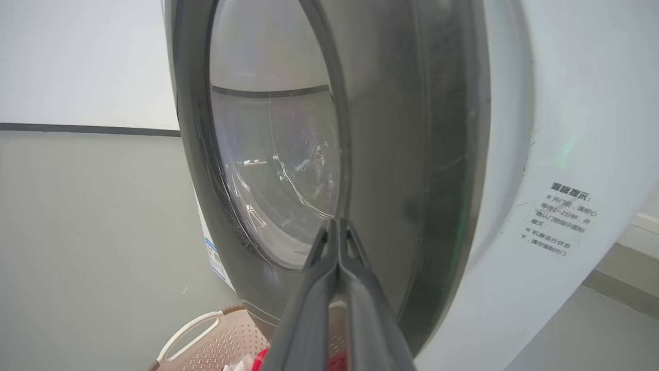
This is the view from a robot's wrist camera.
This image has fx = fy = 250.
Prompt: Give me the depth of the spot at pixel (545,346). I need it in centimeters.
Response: Its depth is about 58.5cm.

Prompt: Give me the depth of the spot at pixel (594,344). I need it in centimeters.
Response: Its depth is about 59.4cm.

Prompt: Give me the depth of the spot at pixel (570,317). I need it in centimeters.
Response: Its depth is about 65.6cm.

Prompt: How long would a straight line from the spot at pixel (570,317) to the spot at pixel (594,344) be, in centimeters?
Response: Around 7.9cm.

